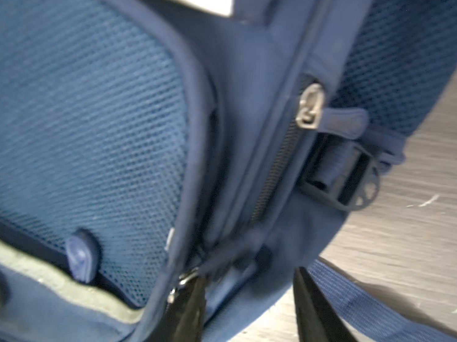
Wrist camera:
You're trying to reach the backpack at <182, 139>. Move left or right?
left
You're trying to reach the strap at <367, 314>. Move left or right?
right
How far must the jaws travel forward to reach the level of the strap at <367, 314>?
0.020 m
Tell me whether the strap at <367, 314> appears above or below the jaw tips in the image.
below
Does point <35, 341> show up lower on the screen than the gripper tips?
yes
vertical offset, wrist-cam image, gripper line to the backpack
0.067 m up
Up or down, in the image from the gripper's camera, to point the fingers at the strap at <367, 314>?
down
